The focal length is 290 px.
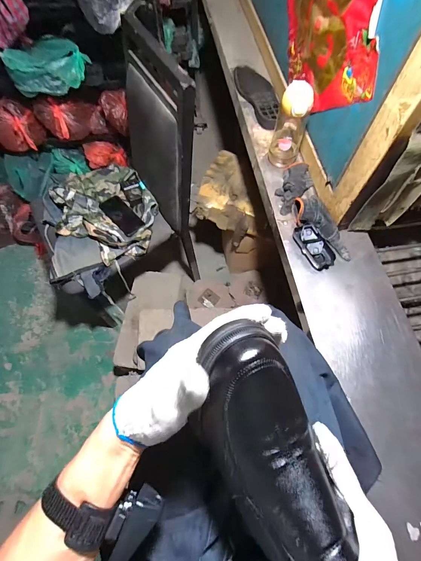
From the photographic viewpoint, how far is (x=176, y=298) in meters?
1.150

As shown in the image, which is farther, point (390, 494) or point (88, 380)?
point (88, 380)

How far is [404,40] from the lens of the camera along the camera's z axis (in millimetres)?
415

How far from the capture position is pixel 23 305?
4.330 ft

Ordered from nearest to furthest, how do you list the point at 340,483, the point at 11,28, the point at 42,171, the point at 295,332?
the point at 340,483 < the point at 295,332 < the point at 11,28 < the point at 42,171

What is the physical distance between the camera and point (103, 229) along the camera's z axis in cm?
92.3

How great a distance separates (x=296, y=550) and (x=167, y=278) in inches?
39.78

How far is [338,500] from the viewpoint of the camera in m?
0.262

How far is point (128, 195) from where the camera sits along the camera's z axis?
1002mm

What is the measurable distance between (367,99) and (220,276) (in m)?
0.967

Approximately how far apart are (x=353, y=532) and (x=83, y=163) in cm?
162.6

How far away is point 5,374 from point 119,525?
3.882 feet

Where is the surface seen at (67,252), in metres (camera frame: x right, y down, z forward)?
(-0.441, -0.087, 0.896)

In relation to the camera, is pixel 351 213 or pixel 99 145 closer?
pixel 351 213

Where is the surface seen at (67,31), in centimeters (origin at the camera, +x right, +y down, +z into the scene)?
(-63.6, -110.4, 128.3)

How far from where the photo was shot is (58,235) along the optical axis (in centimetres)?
94.7

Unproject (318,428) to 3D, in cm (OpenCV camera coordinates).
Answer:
(10.7, 14.7, 28.6)

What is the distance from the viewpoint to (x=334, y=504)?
253 mm

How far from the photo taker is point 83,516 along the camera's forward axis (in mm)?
266

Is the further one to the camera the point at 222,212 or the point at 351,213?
the point at 222,212

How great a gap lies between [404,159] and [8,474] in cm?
152.1

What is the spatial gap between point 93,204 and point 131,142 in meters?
0.258

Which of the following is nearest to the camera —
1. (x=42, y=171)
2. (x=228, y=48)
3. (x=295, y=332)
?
(x=295, y=332)
